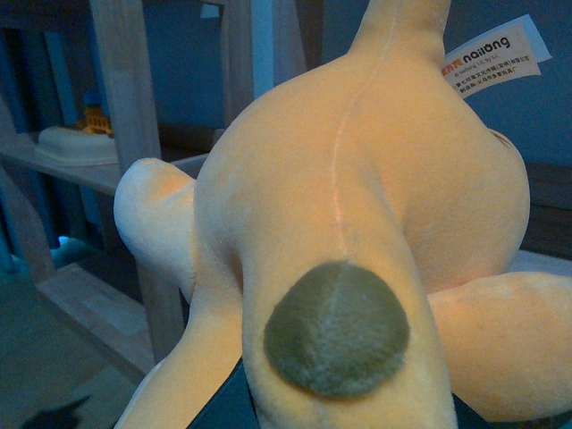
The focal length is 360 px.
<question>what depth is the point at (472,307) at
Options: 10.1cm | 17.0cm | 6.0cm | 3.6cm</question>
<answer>10.1cm</answer>
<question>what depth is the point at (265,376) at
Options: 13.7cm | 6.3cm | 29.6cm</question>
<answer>6.3cm</answer>
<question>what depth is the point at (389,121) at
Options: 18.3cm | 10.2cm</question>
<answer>10.2cm</answer>
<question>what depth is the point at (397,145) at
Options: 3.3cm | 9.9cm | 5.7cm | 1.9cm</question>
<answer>9.9cm</answer>
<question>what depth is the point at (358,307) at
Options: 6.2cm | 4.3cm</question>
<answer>6.2cm</answer>
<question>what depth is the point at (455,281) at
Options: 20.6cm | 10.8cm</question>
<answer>10.8cm</answer>
